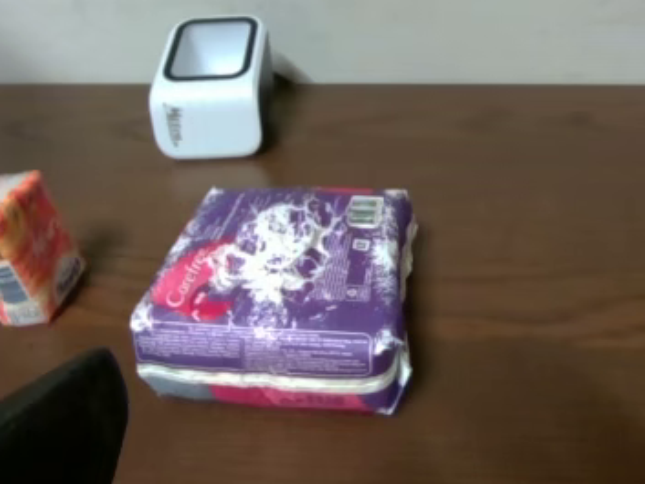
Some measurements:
Prompt: do i go right to grab the orange box at pixel <8, 232>?
A: Yes
B: No
Response: B: No

Prompt: How far must the arm move sideways so the gripper is aligned with the white scanner at pixel <212, 79>?
A: 156 mm right
B: 156 mm left
Response: B: 156 mm left

Prompt: Along the tool's pointing axis, how far past the tip is the orange box at pixel <8, 232>?
A: 65 mm
B: 192 mm
C: 331 mm
D: 112 mm
Response: B: 192 mm

Prompt: Determine the axial distance between the fingertips and the white scanner at pixel <212, 79>.
A: 781 mm
B: 1598 mm
C: 381 mm
D: 186 mm
Response: C: 381 mm

